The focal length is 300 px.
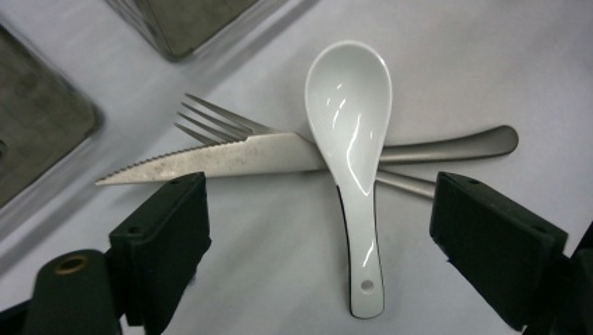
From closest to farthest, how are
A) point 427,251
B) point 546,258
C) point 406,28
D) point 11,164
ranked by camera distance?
1. point 546,258
2. point 11,164
3. point 427,251
4. point 406,28

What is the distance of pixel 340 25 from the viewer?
19.3 cm

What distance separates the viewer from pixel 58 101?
134mm

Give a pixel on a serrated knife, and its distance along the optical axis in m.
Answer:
(211, 159), 0.149 m

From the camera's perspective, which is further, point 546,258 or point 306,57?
point 306,57

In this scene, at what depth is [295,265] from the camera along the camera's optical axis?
0.519 ft

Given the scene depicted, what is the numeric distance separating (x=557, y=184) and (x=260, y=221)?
7.20 inches

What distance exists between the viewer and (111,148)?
0.521 feet

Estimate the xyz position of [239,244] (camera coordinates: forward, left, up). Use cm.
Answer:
(15.7, 2.9, -4.0)

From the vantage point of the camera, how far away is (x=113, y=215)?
0.499 ft

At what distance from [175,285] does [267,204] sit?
90mm

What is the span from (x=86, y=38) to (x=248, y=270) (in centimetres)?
15.8

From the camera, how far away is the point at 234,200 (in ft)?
0.530

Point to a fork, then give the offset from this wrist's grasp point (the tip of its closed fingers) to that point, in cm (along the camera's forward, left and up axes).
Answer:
[217, 122], offset (4.4, 5.1, 3.1)

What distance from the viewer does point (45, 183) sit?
15.0cm

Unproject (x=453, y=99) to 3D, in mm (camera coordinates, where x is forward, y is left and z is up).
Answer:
(191, -100, 43)

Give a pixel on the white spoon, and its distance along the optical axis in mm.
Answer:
(353, 147), 150 mm

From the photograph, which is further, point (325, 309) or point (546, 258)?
point (325, 309)

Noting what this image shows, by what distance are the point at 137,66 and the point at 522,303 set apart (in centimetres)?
19.6

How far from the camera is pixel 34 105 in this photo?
0.403 feet
